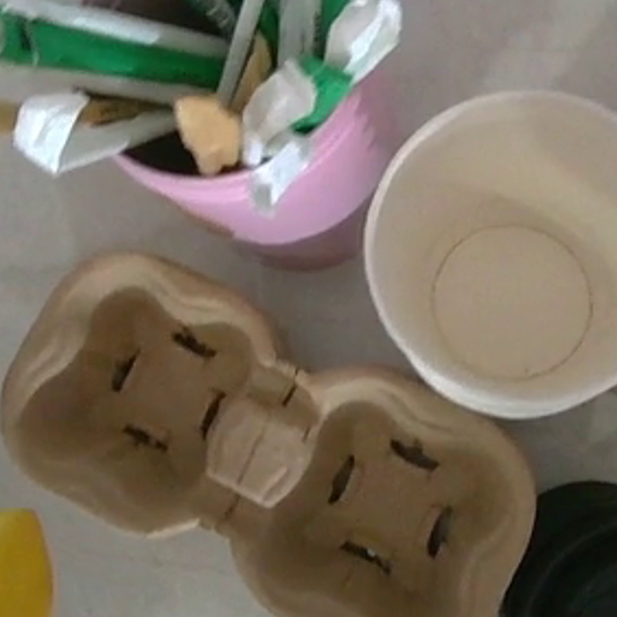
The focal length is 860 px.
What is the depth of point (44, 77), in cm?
26.0
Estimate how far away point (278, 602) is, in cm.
32.5
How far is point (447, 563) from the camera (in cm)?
33.9
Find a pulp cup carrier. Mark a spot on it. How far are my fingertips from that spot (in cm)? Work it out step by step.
Where the fingertips would meet: pixel (360, 554), depth ~ 9.3 cm
Pulp cup carrier: pixel (138, 381), depth ~ 39.1 cm
Forward = object depth - fingertip depth = 39.1 - 9.3 = 29.8 cm
Right of the fingertips ~ -9.6 cm
Down from the fingertips ~ 3.4 cm
Straight-line distance = sqrt(forward**2 + right**2 + down**2) = sqrt(29.8**2 + (-9.6)**2 + 3.4**2) = 31.5 cm
